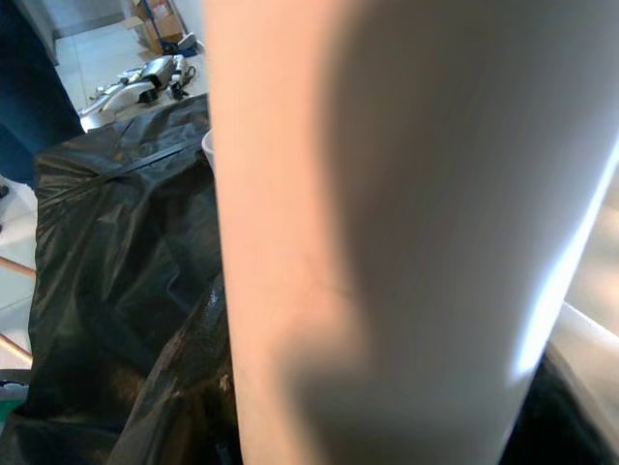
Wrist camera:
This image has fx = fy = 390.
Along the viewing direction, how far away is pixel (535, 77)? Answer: ~4.1 centimetres.
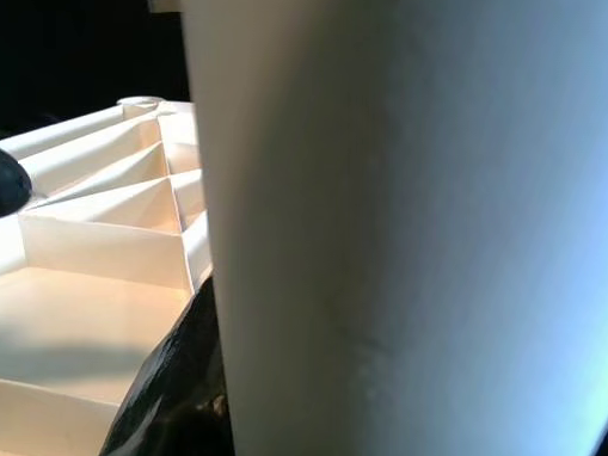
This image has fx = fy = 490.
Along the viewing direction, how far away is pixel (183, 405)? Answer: ~6.0 centimetres.
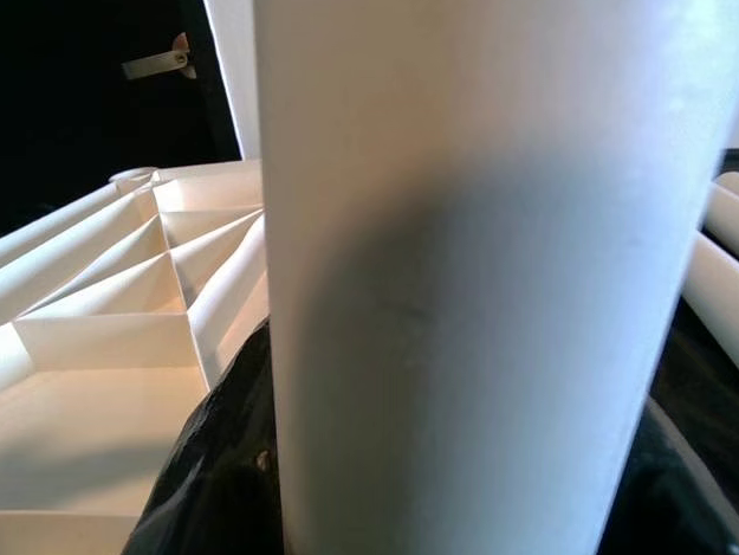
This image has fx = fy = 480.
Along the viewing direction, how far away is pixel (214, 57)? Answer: ~63.1 centimetres.
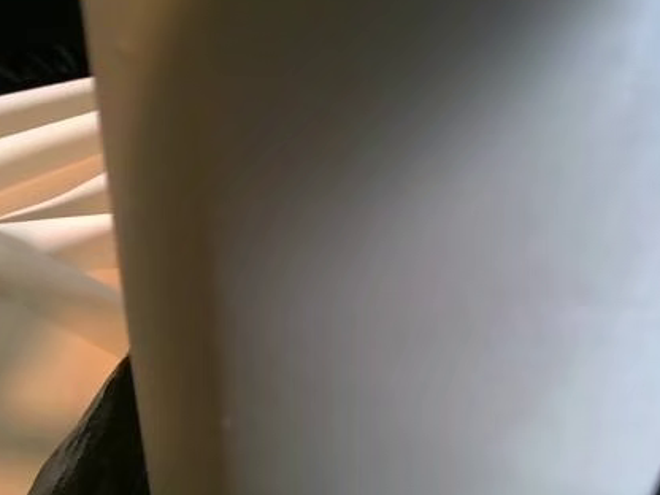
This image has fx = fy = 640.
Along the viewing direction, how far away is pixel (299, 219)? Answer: ~5.0 centimetres.
